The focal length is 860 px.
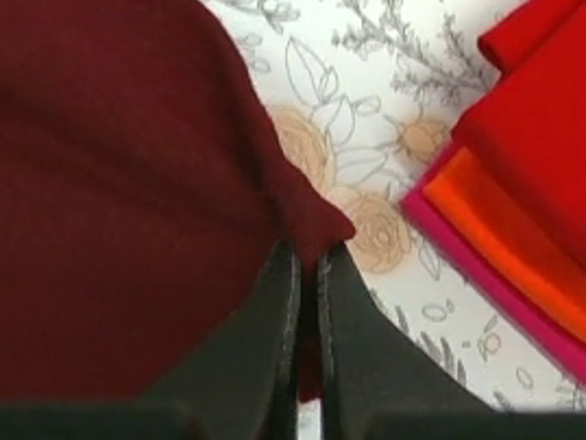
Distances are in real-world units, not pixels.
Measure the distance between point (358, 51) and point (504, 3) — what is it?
6.4 centimetres

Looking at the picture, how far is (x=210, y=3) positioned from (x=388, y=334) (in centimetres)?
21.0

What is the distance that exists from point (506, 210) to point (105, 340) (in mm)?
135

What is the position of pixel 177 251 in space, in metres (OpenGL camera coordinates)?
(-0.030, -0.008, -0.229)

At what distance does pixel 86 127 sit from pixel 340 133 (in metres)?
0.096

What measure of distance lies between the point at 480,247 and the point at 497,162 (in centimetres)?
4.0

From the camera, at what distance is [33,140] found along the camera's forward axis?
0.775ft

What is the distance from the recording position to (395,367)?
0.301 ft

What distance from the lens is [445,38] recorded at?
1.015ft

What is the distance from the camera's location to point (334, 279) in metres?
0.124

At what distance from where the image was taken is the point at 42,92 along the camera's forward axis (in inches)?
9.14

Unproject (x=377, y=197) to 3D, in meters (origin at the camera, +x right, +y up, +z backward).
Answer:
(0.029, 0.008, -0.293)

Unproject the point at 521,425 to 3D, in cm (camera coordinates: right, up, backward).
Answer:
(0.9, -0.8, -3.4)

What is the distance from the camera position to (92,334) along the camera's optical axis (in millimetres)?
228

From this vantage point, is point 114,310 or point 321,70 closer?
point 114,310

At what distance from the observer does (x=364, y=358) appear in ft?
0.310

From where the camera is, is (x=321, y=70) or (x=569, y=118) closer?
(x=569, y=118)

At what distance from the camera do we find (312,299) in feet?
0.400

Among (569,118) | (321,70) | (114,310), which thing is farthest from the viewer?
(321,70)

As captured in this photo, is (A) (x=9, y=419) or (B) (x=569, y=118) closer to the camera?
(A) (x=9, y=419)

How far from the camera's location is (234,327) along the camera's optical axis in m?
0.105

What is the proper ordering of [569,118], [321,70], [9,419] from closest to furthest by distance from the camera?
[9,419] → [569,118] → [321,70]
